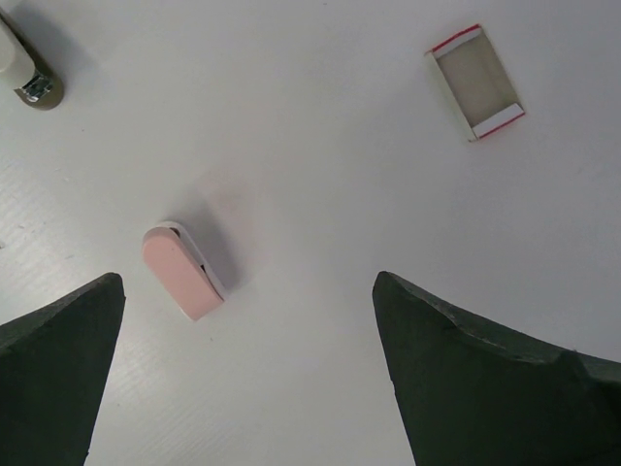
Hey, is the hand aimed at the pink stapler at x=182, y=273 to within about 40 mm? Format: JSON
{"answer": false}
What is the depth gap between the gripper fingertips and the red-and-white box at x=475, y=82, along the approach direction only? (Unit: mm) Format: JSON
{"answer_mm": 172}
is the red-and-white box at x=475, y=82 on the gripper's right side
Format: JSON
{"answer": true}
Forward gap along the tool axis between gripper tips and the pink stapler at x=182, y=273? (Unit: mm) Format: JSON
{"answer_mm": 54}
